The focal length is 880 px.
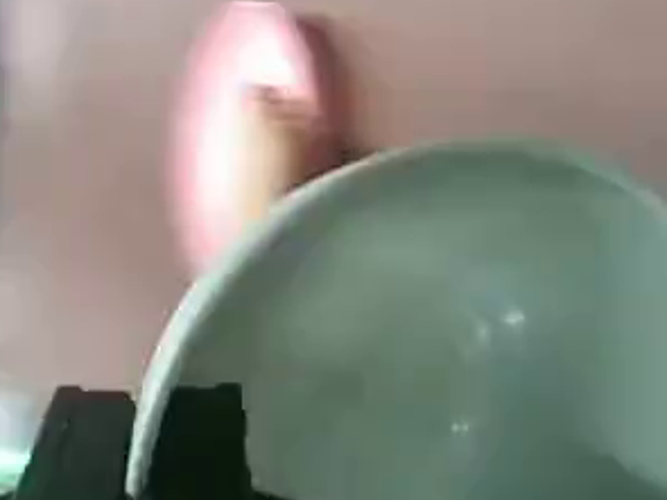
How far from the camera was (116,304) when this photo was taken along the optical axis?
3.058 feet

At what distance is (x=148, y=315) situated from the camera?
2.728 feet

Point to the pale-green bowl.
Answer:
(491, 397)

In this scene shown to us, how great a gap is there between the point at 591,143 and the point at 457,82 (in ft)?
0.289

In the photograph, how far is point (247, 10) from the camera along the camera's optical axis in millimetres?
566

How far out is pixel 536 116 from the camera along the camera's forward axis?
369 mm

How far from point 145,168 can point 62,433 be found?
0.736m

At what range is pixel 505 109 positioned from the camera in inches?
15.21

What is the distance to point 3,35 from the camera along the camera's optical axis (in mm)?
1785

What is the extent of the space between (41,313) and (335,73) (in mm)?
931

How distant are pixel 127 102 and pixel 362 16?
47.7 centimetres

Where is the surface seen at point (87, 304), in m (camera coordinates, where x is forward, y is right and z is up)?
(1.049, -0.301, -0.067)

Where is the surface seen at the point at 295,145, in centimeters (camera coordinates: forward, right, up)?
(46.4, -2.1, 5.6)

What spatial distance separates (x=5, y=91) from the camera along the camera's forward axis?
1725 mm

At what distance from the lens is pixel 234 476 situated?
0.392 ft
